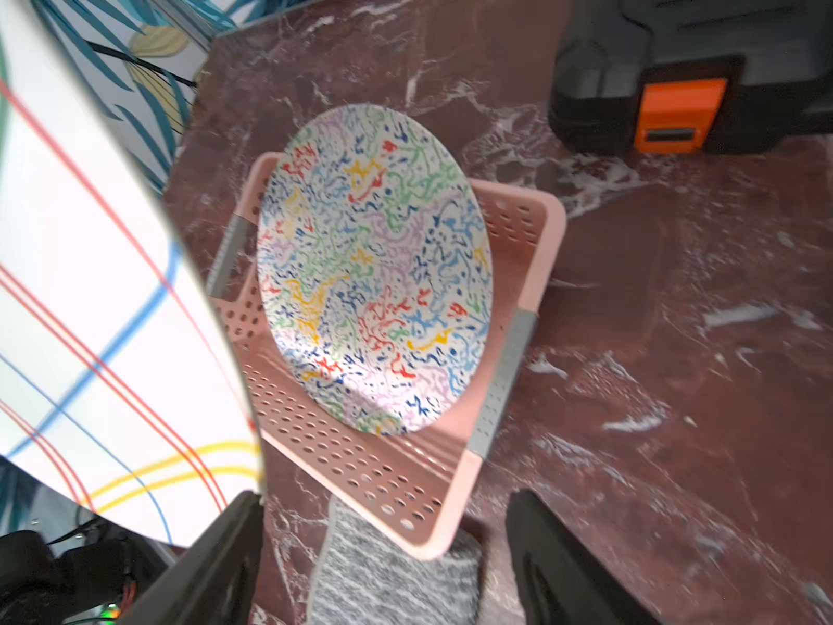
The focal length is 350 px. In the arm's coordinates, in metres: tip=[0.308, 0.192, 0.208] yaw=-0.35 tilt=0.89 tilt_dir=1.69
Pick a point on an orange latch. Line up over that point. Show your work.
Orange latch: at (678, 111)
Going straight down, the gripper lands at: (512, 456)
Gap right in the picture: about 0.120 m
Gap up in the picture: about 0.184 m
Picture right, in the arm's axes = (cos(yaw), sin(yaw)) = (cos(-0.35), sin(-0.35)) = (0.939, -0.343)
Picture up, in the arm's axes = (-sin(yaw), cos(yaw)) = (0.343, 0.939)
Move = gap right * picture right + gap up * picture up = 0.120 * (0.939, -0.343) + 0.184 * (0.343, 0.939) = (0.176, 0.132) m
Target = tip + move = (0.308, 0.192) + (0.176, 0.132) = (0.484, 0.324) m
Length of the move = sqrt(0.176^2 + 0.132^2) = 0.220 m
Lined up before moving (within 0.02 m)? 0.220 >= 0.02, so no
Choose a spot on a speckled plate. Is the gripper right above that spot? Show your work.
Speckled plate: at (372, 239)
Going straight down, the gripper lands at: (512, 456)
Gap right in the picture: about -0.084 m
Gap up in the picture: about 0.154 m
Picture right, in the arm's axes = (cos(yaw), sin(yaw)) = (cos(-0.35), sin(-0.35)) = (0.939, -0.343)
Picture up, in the arm's axes = (-sin(yaw), cos(yaw)) = (0.343, 0.939)
Move = gap right * picture right + gap up * picture up = -0.084 * (0.939, -0.343) + 0.154 * (0.343, 0.939) = (-0.026, 0.173) m
Target = tip + move = (0.308, 0.192) + (-0.026, 0.173) = (0.282, 0.365) m
Length of the move = sqrt((-0.026)^2 + 0.173^2) = 0.175 m
Lined up (within 0.02 m)? 0.175 >= 0.02, so no
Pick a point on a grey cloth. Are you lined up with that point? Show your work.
Grey cloth: at (372, 584)
Going straight down, the gripper lands at: (512, 456)
Gap right in the picture: about -0.111 m
Gap up in the picture: about -0.092 m
Picture right, in the arm's axes = (cos(yaw), sin(yaw)) = (cos(-0.35), sin(-0.35)) = (0.939, -0.343)
Picture up, in the arm's axes = (-sin(yaw), cos(yaw)) = (0.343, 0.939)
Move = gap right * picture right + gap up * picture up = -0.111 * (0.939, -0.343) + (-0.092) * (0.343, 0.939) = (-0.136, -0.048) m
Target = tip + move = (0.308, 0.192) + (-0.136, -0.048) = (0.172, 0.144) m
Length of the move = sqrt((-0.136)^2 + (-0.048)^2) = 0.144 m
Lined up (within 0.02 m)? 0.144 >= 0.02, so no
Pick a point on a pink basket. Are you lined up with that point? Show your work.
Pink basket: at (403, 480)
Going straight down, the gripper lands at: (512, 456)
Gap right in the picture: about -0.082 m
Gap up in the picture: about -0.019 m
Picture right, in the arm's axes = (cos(yaw), sin(yaw)) = (cos(-0.35), sin(-0.35)) = (0.939, -0.343)
Picture up, in the arm's axes = (-sin(yaw), cos(yaw)) = (0.343, 0.939)
Move = gap right * picture right + gap up * picture up = -0.082 * (0.939, -0.343) + (-0.019) * (0.343, 0.939) = (-0.084, 0.010) m
Target = tip + move = (0.308, 0.192) + (-0.084, 0.010) = (0.224, 0.202) m
Length of the move = sqrt((-0.084)^2 + 0.010^2) = 0.085 m
Lined up (within 0.02 m)? 0.085 >= 0.02, so no
